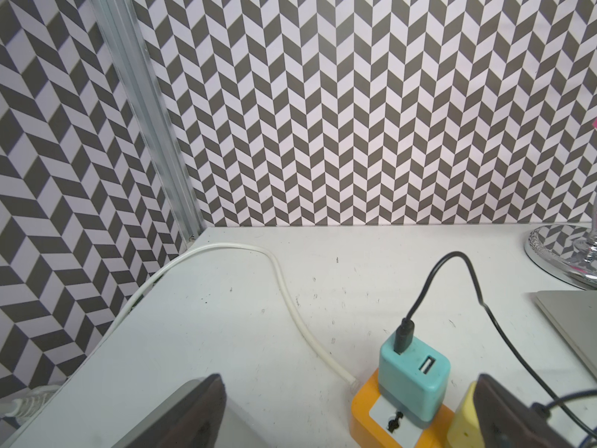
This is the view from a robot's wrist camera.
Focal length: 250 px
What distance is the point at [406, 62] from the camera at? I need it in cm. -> 35.8 centimetres
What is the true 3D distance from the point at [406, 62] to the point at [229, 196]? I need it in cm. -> 35.9 centimetres
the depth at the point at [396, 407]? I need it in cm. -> 15.7 centimetres
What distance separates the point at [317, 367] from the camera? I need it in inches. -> 9.0 inches
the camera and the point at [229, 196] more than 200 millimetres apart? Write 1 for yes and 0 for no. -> 1
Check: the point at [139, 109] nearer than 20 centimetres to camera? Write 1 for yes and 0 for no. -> 0
